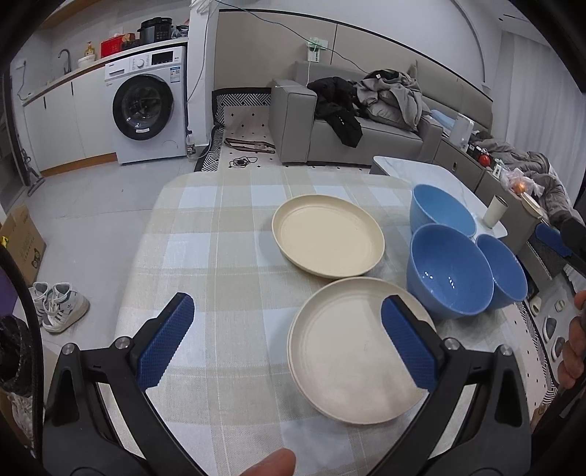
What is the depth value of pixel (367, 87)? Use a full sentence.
Pixel (367, 87) has a depth from the camera of 1.88 m.
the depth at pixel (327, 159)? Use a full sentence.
The range from the camera to pixel (327, 159) is 1.94 m.
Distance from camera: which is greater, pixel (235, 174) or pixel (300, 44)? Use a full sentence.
Between pixel (300, 44) and pixel (235, 174), the one that lies farther from the camera is pixel (300, 44).
